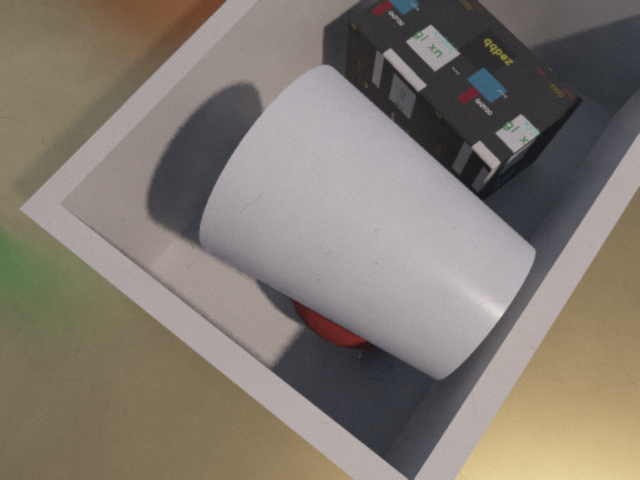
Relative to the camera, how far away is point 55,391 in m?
0.329

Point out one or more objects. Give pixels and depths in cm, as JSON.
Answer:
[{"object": "box", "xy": [458, 86], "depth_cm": 30.5}]

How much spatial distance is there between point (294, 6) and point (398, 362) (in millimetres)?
206

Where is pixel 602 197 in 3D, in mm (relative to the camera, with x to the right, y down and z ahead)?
(118, -18, 238)

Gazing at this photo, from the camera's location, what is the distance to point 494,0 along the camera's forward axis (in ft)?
1.226

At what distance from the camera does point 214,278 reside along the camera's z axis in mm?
347

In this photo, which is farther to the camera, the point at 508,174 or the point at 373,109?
the point at 508,174

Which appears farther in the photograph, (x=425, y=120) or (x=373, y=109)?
(x=425, y=120)

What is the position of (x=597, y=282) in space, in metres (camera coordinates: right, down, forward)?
(0.170, 0.026, 0.350)

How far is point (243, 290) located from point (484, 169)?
0.156 meters

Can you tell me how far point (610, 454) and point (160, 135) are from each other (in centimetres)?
29.6

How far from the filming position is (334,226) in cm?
19.3

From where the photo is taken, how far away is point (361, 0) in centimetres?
37.5

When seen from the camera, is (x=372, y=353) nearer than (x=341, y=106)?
No

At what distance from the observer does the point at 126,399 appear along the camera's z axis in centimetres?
32.7

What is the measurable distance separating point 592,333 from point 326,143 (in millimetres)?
234

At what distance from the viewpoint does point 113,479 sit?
0.314 metres

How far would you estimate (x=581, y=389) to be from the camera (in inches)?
12.97
